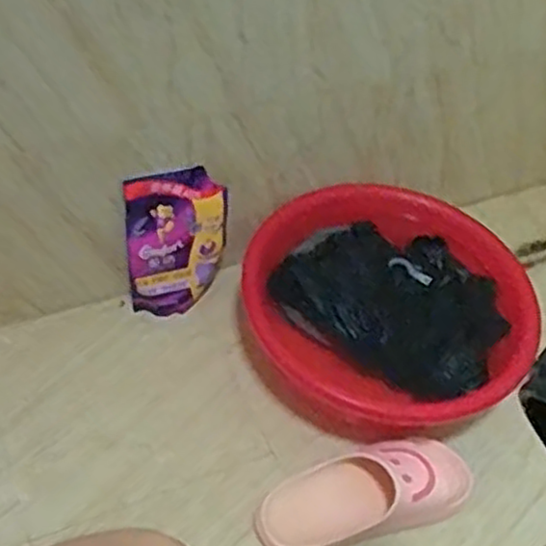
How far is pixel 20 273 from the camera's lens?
2.994ft

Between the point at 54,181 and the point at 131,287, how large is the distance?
7.86 inches

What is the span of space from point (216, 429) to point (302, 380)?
4.93 inches

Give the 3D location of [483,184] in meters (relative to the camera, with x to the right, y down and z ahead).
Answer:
(0.323, -0.135, 1.167)

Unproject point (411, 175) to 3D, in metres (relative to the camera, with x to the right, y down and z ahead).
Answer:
(0.196, -0.137, 1.077)

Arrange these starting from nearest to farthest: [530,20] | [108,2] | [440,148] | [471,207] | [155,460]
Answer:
[108,2] → [155,460] → [530,20] → [440,148] → [471,207]

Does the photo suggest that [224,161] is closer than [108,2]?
No

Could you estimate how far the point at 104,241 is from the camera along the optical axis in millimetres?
923

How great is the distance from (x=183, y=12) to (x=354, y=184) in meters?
0.368

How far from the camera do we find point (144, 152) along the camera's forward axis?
852mm

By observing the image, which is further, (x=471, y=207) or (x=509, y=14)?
(x=471, y=207)

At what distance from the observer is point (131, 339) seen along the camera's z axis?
963mm

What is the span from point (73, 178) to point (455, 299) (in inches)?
19.47

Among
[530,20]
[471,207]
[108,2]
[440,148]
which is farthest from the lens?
[471,207]

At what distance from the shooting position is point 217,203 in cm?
94.4

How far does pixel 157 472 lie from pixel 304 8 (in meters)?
0.540

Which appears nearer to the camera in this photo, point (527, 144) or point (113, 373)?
point (113, 373)

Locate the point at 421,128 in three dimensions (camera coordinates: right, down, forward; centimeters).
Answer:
(19.8, -19.3, 101.8)

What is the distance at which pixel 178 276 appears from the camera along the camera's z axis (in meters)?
0.974

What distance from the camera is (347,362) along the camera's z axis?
94.6 centimetres

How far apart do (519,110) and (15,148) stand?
69.8cm

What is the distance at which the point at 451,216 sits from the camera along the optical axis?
105.6 centimetres

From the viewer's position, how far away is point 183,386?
936 millimetres
